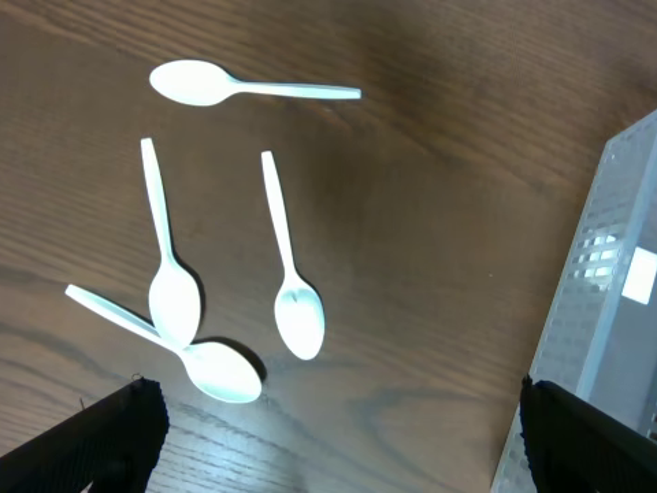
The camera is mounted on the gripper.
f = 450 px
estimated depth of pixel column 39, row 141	356 millimeters.
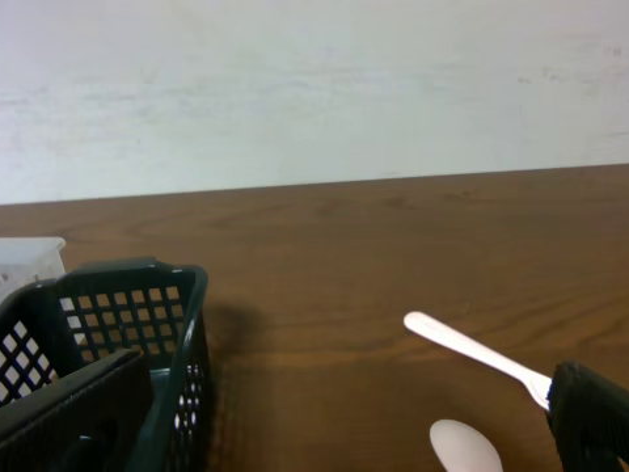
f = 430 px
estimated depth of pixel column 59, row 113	578 millimeters.
